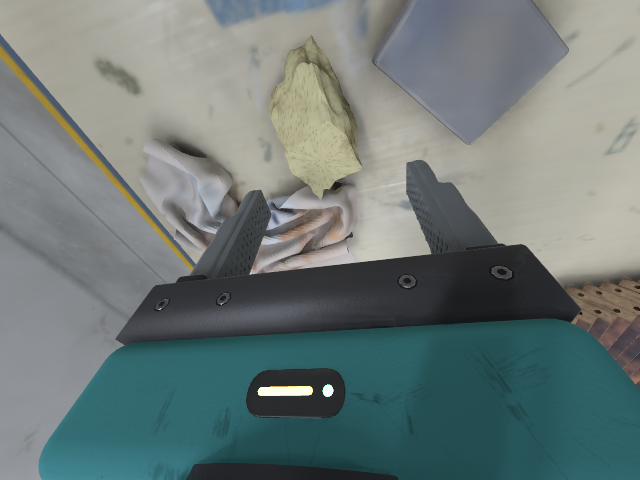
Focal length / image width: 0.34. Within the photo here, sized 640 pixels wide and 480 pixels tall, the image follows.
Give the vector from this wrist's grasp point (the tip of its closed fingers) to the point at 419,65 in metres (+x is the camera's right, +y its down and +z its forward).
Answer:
(0.057, -0.083, 0.007)

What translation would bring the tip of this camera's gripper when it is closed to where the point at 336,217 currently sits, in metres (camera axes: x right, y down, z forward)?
(0.010, 0.006, 0.115)

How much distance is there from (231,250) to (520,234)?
0.312 m

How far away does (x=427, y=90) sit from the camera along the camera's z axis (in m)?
0.165

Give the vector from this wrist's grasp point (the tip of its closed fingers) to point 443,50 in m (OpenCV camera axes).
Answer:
(0.070, -0.089, 0.001)

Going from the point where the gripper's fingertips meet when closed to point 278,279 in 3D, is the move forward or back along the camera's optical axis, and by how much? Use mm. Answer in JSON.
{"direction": "back", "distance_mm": 80}

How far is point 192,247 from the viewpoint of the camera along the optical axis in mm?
295

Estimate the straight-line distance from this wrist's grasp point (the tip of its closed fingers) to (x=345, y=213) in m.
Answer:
0.085

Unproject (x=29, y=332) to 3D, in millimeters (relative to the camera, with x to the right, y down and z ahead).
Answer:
(-1891, 602, 1553)

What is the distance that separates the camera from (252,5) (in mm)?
161

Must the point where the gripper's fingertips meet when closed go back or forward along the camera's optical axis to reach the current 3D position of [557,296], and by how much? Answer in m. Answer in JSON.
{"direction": "back", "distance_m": 0.101}

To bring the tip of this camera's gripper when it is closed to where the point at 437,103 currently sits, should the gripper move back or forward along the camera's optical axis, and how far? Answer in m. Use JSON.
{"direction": "forward", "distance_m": 0.020}

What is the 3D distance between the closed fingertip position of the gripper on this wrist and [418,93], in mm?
95

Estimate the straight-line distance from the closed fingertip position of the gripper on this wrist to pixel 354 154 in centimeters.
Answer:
5.8

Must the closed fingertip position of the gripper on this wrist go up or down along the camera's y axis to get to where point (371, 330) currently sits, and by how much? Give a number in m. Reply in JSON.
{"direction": "down", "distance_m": 0.051}

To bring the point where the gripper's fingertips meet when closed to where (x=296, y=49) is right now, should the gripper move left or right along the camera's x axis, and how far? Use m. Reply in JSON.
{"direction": "left", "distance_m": 0.025}

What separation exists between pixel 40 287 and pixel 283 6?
8.030 ft

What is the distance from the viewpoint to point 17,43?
0.599ft

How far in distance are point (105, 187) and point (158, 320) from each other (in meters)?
1.654

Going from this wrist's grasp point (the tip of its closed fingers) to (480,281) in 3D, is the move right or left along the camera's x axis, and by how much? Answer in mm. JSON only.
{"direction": "right", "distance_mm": 29}
